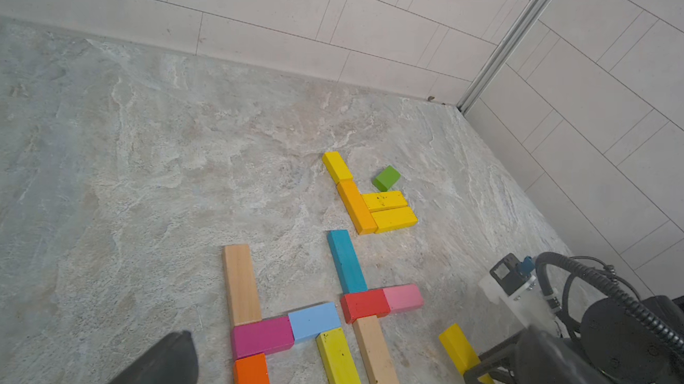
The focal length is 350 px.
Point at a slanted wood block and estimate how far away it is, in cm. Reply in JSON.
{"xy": [240, 276], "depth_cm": 37.9}
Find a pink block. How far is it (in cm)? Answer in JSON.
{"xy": [267, 336], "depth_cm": 35.1}
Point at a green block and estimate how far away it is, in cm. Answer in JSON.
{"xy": [388, 176], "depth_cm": 63.7}
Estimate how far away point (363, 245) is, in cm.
51.2
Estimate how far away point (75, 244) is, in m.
0.34
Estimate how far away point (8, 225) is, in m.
0.32
